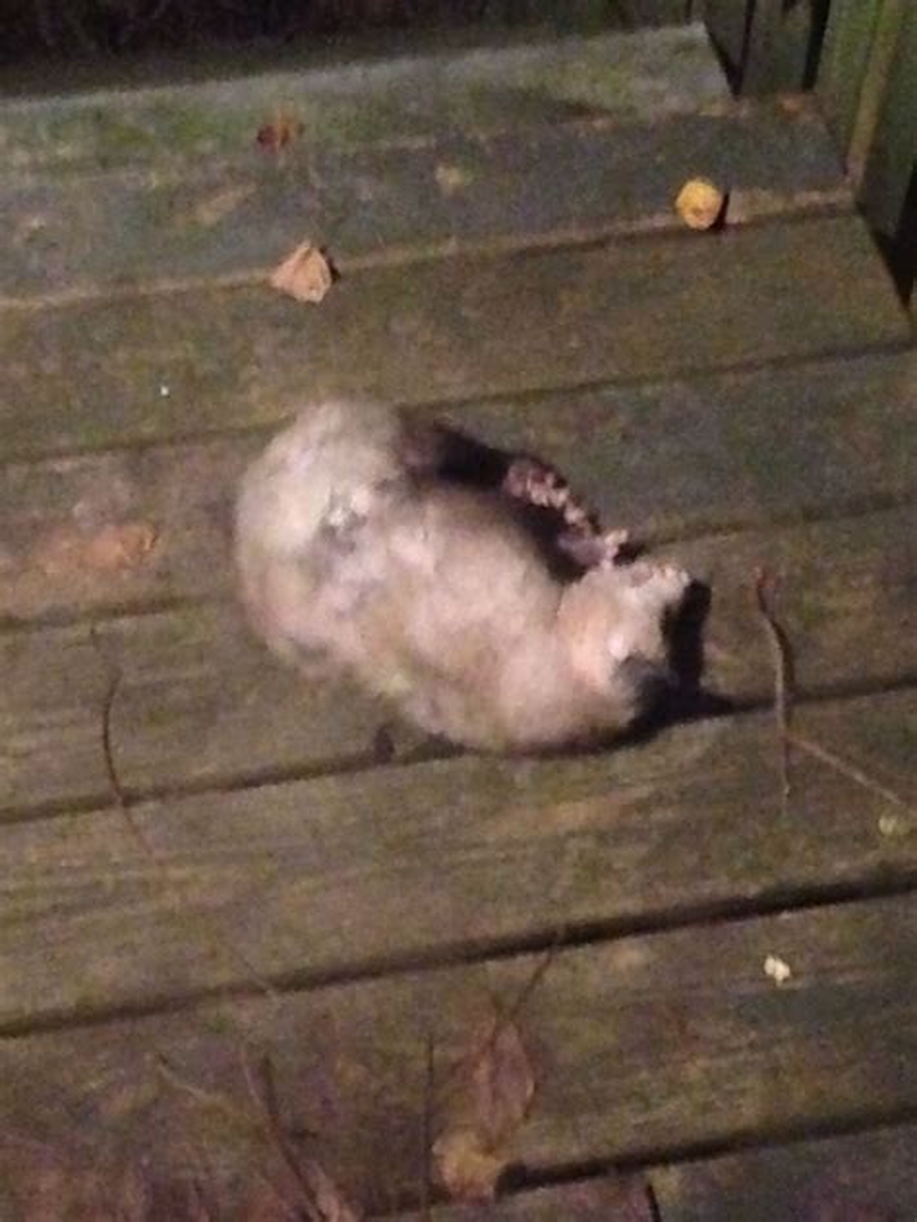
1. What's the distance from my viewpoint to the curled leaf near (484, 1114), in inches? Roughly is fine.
Depth: 62 inches.
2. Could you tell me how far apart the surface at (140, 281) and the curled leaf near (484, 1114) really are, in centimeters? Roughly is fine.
It's about 60 centimeters.
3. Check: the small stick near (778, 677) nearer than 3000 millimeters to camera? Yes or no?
yes
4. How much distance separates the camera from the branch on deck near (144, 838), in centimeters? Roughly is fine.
The branch on deck near (144, 838) sits about 163 centimeters away.
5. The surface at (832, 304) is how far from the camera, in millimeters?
Approximately 1826 millimeters.
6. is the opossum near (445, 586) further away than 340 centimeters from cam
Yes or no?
no
